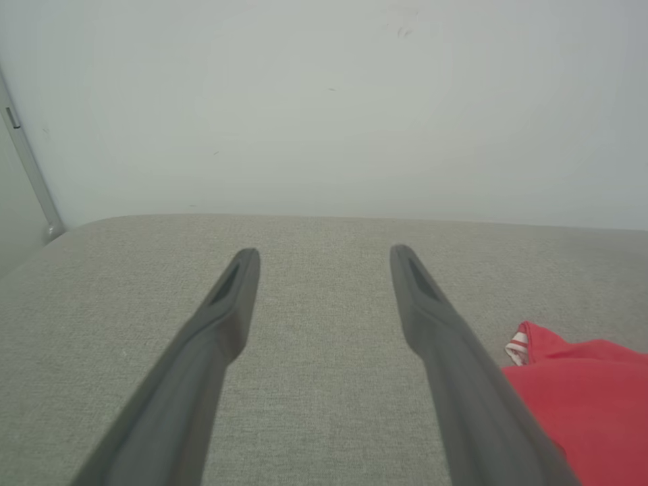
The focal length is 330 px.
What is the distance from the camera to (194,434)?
62 mm

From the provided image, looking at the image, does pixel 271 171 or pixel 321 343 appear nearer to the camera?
pixel 321 343

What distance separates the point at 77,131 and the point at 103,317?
0.470 metres

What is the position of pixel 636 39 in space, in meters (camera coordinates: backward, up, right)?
(-0.493, 0.341, 0.524)

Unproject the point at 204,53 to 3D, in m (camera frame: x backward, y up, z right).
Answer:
(-0.529, 0.306, -0.193)

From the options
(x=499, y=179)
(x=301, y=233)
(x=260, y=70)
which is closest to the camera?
(x=301, y=233)

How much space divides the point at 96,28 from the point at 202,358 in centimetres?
65.7

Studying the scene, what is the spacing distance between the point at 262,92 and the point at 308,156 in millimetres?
135

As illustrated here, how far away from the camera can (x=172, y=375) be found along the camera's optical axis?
66mm

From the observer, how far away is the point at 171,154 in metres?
0.627

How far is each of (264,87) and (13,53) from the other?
41.0 cm

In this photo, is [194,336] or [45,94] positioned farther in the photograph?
[45,94]

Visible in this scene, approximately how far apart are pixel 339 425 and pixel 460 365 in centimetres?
19.3

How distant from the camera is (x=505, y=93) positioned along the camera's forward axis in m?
0.547

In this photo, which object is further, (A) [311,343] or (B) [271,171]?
(B) [271,171]

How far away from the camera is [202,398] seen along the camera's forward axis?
0.067 metres

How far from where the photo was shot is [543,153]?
1.985 ft

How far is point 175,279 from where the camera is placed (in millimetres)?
356

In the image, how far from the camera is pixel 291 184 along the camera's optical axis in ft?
2.140

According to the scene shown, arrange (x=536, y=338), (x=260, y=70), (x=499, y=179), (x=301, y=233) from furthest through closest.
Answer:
1. (x=499, y=179)
2. (x=260, y=70)
3. (x=301, y=233)
4. (x=536, y=338)

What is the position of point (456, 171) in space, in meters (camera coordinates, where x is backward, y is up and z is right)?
(-0.627, 0.140, 0.257)

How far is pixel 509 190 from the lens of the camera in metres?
0.649

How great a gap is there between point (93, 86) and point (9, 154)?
0.193 meters
